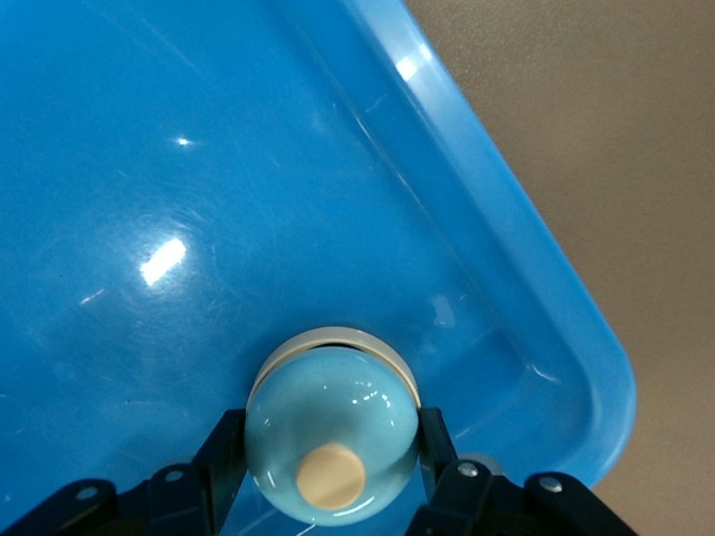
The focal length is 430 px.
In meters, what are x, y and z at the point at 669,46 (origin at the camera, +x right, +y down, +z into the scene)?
(0.106, -0.076, 0.147)

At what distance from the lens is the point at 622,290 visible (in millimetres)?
161

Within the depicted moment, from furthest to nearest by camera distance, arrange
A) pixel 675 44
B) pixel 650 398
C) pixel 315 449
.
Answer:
pixel 650 398, pixel 675 44, pixel 315 449

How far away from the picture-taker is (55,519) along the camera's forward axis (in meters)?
0.094

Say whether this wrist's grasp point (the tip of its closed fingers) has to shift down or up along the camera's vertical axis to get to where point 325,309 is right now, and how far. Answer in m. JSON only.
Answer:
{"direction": "up", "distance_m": 0.045}

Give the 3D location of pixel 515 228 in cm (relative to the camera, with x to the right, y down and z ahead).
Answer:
(4.5, -1.2, 12.4)

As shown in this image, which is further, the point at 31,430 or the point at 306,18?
the point at 31,430

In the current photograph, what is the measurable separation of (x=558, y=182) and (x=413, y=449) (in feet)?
0.344

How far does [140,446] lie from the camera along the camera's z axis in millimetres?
166

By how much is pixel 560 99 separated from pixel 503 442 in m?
0.122

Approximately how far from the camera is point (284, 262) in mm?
154

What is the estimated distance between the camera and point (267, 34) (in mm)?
140

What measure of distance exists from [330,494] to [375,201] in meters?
0.093

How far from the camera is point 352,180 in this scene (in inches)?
5.87

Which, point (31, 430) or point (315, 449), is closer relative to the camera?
point (315, 449)

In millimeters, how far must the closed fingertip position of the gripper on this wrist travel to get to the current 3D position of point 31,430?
115

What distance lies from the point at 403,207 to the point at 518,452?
94 mm

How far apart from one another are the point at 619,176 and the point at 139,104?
16.9cm

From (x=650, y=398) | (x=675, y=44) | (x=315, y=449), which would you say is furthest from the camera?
(x=650, y=398)

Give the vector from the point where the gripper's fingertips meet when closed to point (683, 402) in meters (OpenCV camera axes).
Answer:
(0.139, -0.007, 0.006)

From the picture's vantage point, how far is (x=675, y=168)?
0.504ft

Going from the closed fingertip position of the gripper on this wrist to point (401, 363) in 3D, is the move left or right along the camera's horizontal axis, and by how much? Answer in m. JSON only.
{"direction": "right", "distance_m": 0.026}

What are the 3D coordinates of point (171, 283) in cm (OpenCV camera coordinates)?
(-6.8, 0.5, 15.5)

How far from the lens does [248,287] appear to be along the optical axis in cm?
15.6

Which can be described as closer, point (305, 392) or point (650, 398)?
point (305, 392)

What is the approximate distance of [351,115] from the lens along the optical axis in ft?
0.476

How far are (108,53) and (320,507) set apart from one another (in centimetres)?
15.8
